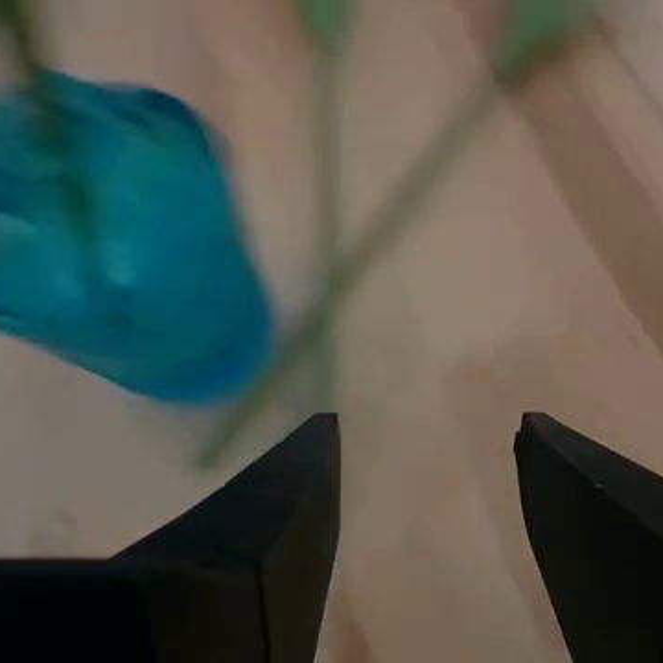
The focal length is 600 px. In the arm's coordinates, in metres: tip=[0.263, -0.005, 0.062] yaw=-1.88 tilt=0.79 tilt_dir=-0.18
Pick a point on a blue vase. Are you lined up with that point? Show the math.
Blue vase: at (140, 301)
Going straight down, the gripper lands at: (446, 502)
Gap right in the picture ≈ -0.064 m
Gap up in the picture ≈ 0.034 m
Picture right, in the arm's axes = (cos(yaw), sin(yaw)) = (cos(-1.88), sin(-1.88)) = (-0.304, -0.953)
Picture up, in the arm's axes = (-sin(yaw), cos(yaw)) = (0.953, -0.304)
Move = gap right × picture right + gap up × picture up = -0.064 × (-0.304, -0.953) + 0.034 × (0.953, -0.304) = (0.052, 0.051) m
Goal = tip + move = (0.263, -0.005) + (0.052, 0.051) = (0.315, 0.046) m
Length of the move = √(0.052² + 0.051²) = 0.073 m
Lined up (within 0.02 m)? 0.073 ≥ 0.02, so no
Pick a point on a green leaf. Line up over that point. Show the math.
Green leaf: at (538, 37)
Going straight down, the gripper lands at: (446, 502)
Gap right in the picture ≈ 0.045 m
Gap up in the picture ≈ 0.176 m
Picture right, in the arm's axes = (cos(yaw), sin(yaw)) = (cos(-1.88), sin(-1.88)) = (-0.304, -0.953)
Picture up, in the arm's axes = (-sin(yaw), cos(yaw)) = (0.953, -0.304)
Move = gap right × picture right + gap up × picture up = 0.045 × (-0.304, -0.953) + 0.176 × (0.953, -0.304) = (0.154, -0.096) m
Goal = tip + move = (0.263, -0.005) + (0.154, -0.096) = (0.417, -0.101) m
Length of the move = √(0.154² + (-0.096)²) = 0.181 m
Lined up to begin with (within 0.02 m)? 0.181 ≥ 0.02, so no
